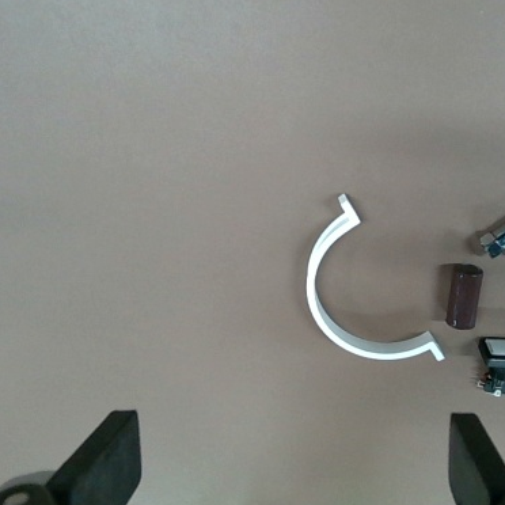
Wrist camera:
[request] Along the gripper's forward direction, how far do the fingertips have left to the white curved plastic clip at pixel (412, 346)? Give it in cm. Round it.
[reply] 37 cm ahead.
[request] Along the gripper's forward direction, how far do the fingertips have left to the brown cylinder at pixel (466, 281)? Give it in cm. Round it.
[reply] 35 cm ahead.
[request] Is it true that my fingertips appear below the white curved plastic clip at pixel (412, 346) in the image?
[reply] Yes.
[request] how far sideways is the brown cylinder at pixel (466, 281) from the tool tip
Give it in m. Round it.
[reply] Should be 0.15 m right.
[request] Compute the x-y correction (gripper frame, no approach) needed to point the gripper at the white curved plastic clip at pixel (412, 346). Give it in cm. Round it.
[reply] It's 10 cm right and 8 cm down.
